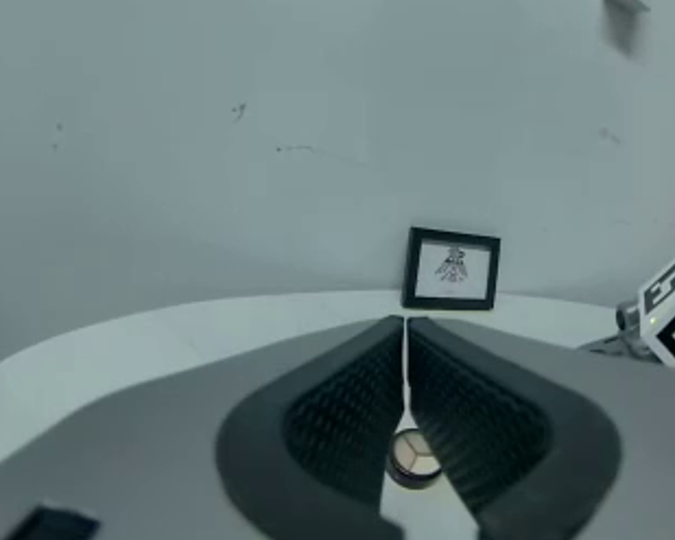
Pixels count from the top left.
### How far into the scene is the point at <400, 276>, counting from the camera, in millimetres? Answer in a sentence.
Relative to the camera, the point at <400, 276> sits at a depth of 499 millimetres.

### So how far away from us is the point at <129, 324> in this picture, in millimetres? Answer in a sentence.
The point at <129, 324> lies at roughly 343 millimetres from the camera.

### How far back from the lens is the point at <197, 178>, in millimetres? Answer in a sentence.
The distance from the camera to the point at <197, 178> is 400 millimetres.

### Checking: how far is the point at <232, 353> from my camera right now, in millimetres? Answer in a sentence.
From where the picture was taken, the point at <232, 353> is about 351 millimetres away.

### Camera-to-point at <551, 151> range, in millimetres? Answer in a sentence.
The image puts the point at <551, 151> at a depth of 422 millimetres.

